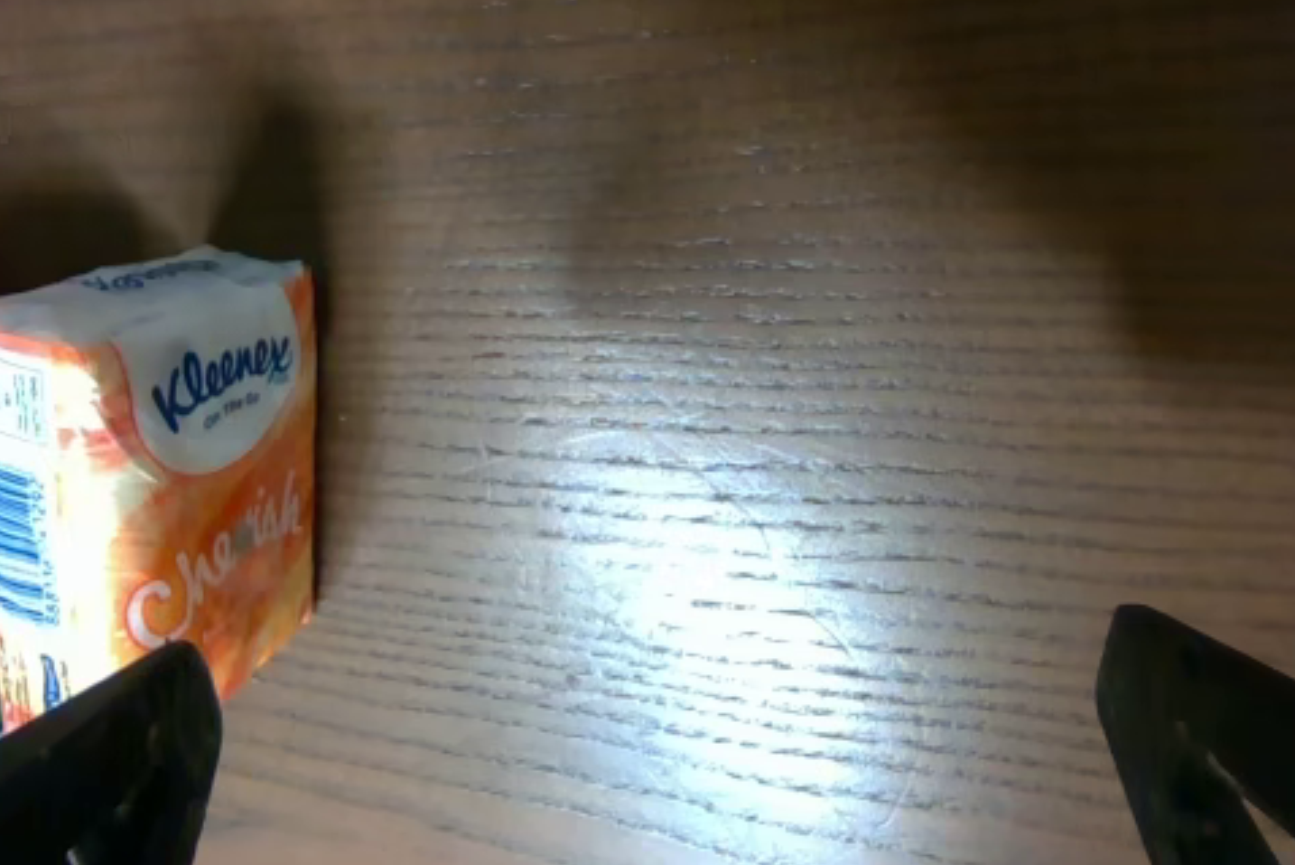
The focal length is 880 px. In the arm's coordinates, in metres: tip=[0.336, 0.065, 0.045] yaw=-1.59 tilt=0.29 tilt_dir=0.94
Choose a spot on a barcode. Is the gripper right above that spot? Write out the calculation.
Barcode: at (6, 489)
Going straight down, the gripper lands at: (717, 502)
Error right in the image ≈ -0.089 m
Error up in the image ≈ 0.013 m
Image right, in the arm's axes = (cos(yaw), sin(yaw)) = (cos(-1.59), sin(-1.59)) = (-0.019, -1.000)
Image up, in the arm's axes = (-sin(yaw), cos(yaw)) = (1.000, -0.019)
Move = error right × image right + error up × image up = -0.089 × (-0.019, -1.000) + 0.013 × (1.000, -0.019) = (0.015, 0.089) m
Target = tip + move = (0.336, 0.065) + (0.015, 0.089) = (0.351, 0.154) m
Length of the move = √(0.015² + 0.089²) = 0.090 m
Lined up (within 0.02 m)? 0.090 ≥ 0.02, so no
